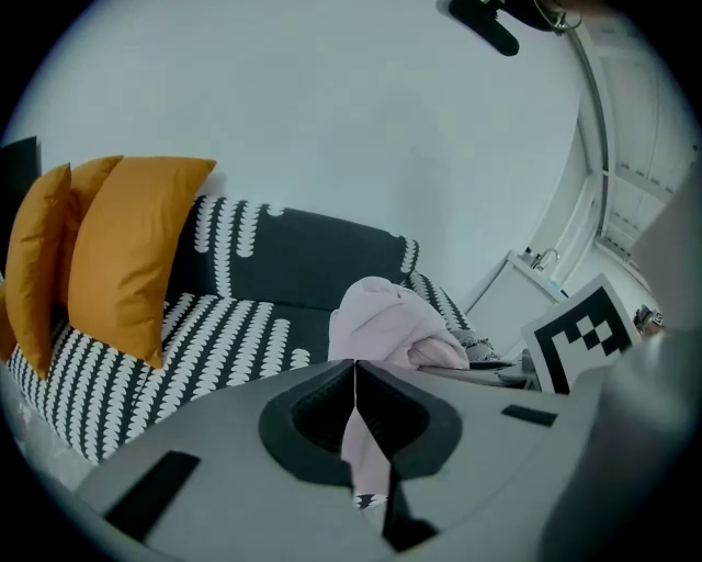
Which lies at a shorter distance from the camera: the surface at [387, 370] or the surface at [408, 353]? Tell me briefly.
The surface at [387, 370] is in front.
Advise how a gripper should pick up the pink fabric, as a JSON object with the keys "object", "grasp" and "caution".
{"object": "pink fabric", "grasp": "pinch a raised fold between the fingertips and lift slowly", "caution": "avoid catching the patterned cover underneath"}
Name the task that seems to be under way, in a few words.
Picking up or arranging pink fabric
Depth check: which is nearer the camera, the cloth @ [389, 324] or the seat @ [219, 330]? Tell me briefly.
The cloth is nearer the lens.
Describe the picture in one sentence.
A wide-angle view from a gripper shows its jaws in front of a bundle of pale pink fabric on a black-and-white patterned sofa, with mustard-orange cushions on the left and a black-and-white marker on the right.
